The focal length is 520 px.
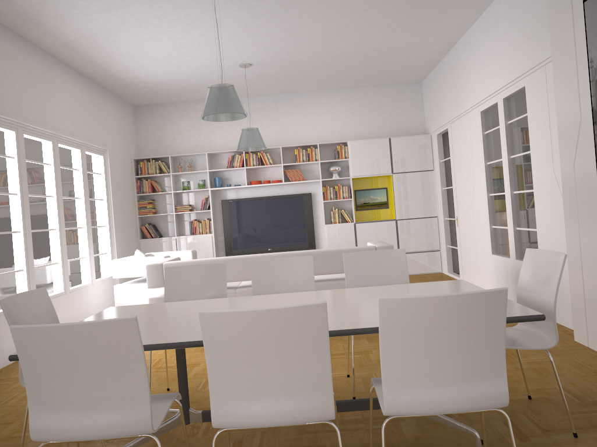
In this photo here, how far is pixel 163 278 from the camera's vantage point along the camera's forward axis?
17.9ft

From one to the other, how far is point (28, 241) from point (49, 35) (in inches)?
92.3

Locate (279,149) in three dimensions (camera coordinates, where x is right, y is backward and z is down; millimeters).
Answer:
(-355, -9513, -1367)

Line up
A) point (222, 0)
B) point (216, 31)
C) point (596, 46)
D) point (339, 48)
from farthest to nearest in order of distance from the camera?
point (339, 48)
point (216, 31)
point (222, 0)
point (596, 46)

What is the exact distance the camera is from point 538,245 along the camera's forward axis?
5285 mm

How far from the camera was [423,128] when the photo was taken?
9.56m

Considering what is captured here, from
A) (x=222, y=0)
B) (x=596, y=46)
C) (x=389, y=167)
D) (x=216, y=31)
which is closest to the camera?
(x=596, y=46)

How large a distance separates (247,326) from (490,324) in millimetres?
896

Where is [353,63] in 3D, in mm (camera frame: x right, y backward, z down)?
(854, -7923, -2473)

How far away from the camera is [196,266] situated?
398 centimetres

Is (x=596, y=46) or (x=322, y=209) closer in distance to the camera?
(x=596, y=46)

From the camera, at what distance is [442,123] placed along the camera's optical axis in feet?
27.5

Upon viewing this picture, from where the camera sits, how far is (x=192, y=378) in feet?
13.7

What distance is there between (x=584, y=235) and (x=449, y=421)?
2.23 m

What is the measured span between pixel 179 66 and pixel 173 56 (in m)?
0.46

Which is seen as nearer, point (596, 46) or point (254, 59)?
point (596, 46)

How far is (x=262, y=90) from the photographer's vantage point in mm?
9152

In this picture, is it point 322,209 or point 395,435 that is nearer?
point 395,435

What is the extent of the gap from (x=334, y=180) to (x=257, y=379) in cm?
773

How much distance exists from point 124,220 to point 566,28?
6.95 meters

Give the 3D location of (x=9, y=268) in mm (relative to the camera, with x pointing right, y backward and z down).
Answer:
(-2967, -5312, 466)

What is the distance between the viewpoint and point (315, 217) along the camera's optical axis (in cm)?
953

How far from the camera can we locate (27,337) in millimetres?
1911
